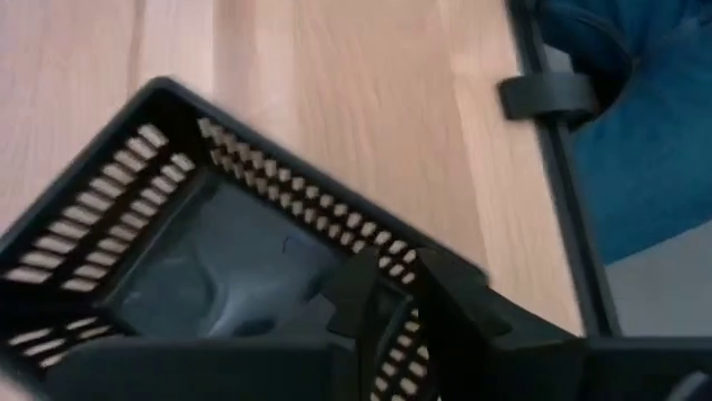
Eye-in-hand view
To be level with the basket at (190, 256), the gripper must still advance 2.7 in.
To line up with the basket at (190, 256), the gripper must shift left.
